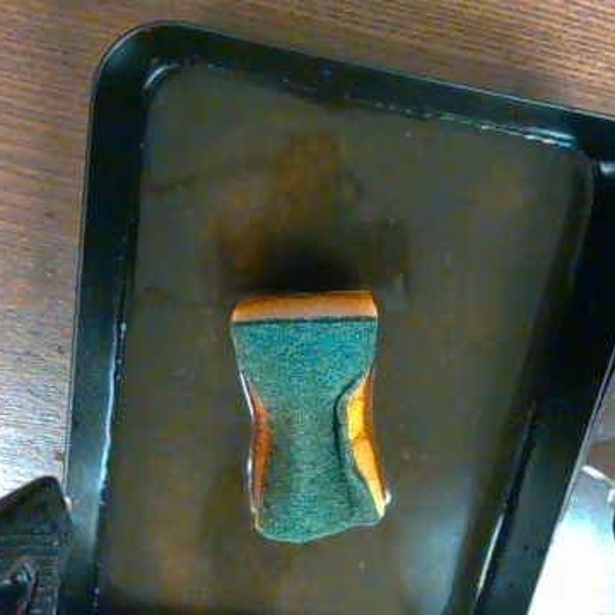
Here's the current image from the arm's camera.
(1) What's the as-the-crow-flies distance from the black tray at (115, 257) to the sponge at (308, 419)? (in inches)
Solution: Straight line: 3.9 in.
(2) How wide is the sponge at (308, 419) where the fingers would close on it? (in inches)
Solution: Roughly 1.8 in.
